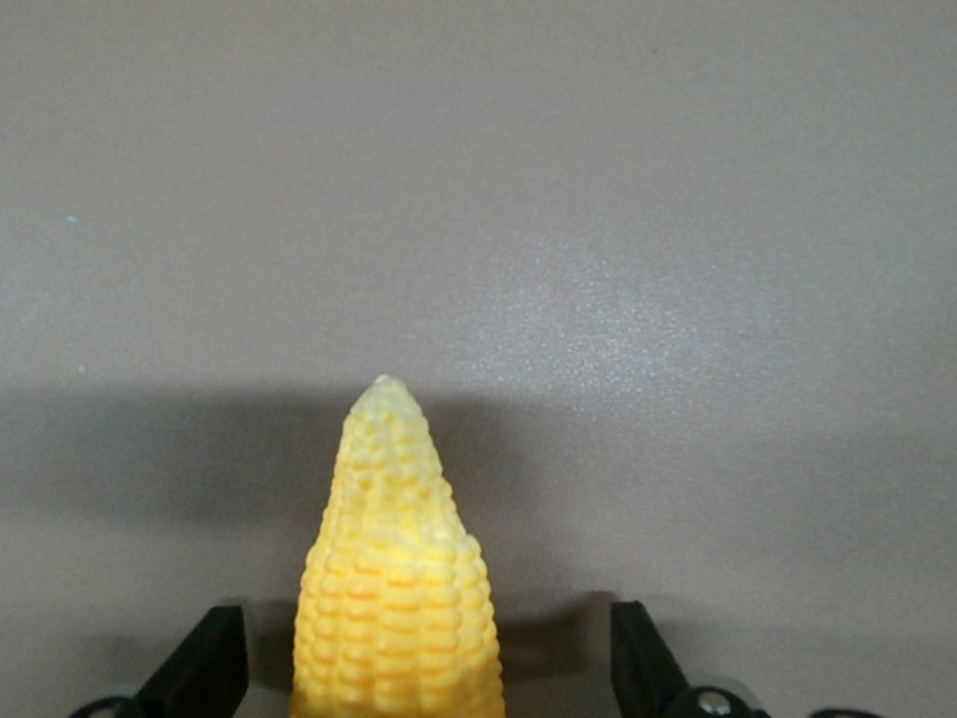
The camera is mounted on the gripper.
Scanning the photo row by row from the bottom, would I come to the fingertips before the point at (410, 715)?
No.

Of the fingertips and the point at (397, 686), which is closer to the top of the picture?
The fingertips are closer to the top edge than the point at (397, 686).

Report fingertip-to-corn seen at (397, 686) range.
The distance from the fingertips to the corn is 1.9 inches.

